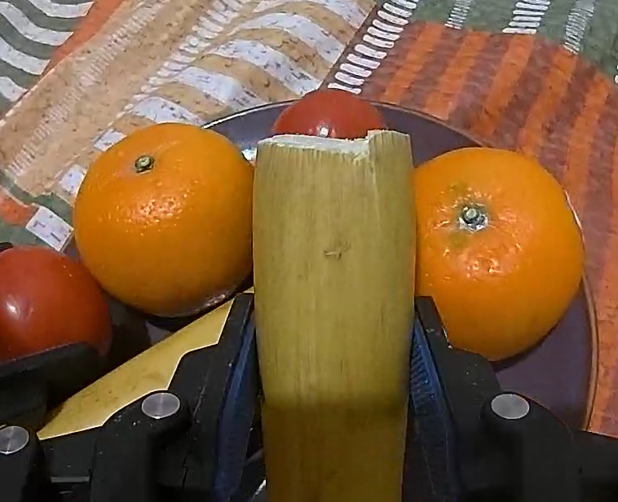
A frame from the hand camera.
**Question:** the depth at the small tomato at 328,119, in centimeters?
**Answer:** 15.9 cm.

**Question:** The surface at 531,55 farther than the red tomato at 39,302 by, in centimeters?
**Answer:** The surface at 531,55 is farther by 7.3 cm.

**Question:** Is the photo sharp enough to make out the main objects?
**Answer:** Yes, though slightly soft

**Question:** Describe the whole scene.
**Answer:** A black gripper holds a long yellowish object with a rough, pale top end in front of a dark round plate. Two orange citrus fruits sit on either side of it, with red tomatoes behind it and at the left. The plate rests on a colorful patterned cloth.

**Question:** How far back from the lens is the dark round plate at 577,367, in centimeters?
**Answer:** About 13.1 cm.

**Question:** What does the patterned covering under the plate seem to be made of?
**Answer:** Woven or printed fabric

